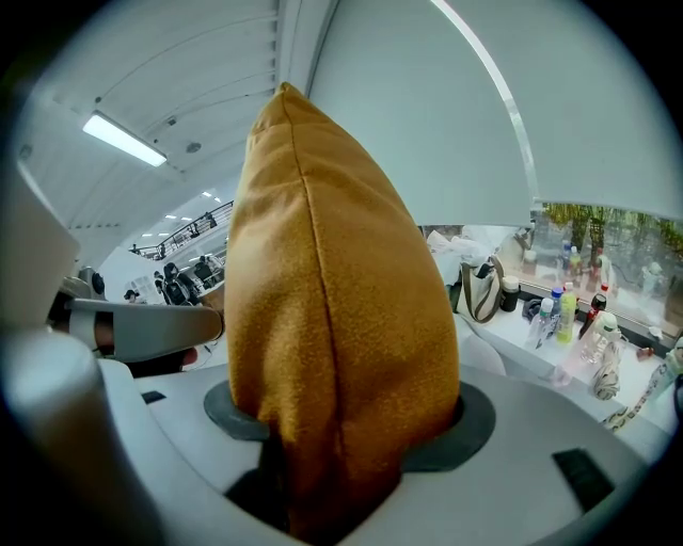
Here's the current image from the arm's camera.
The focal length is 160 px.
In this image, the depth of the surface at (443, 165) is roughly 24.2 inches.
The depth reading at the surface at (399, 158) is 32.6 inches.
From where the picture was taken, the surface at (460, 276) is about 24.9 inches away.
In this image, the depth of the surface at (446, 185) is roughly 25.8 inches.
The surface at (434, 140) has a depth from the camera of 22.6 inches.
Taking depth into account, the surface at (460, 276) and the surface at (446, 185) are 17.8 inches apart.
